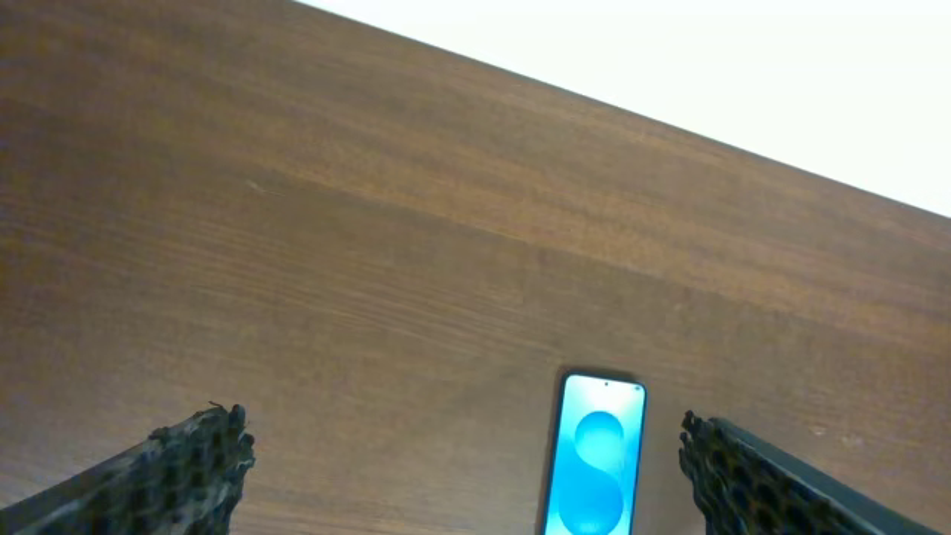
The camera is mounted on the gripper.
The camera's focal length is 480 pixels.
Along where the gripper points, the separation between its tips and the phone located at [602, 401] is 0.25 m.
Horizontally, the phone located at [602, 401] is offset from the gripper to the right.
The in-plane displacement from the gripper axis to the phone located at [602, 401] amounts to 0.11 m to the right and 0.21 m down.
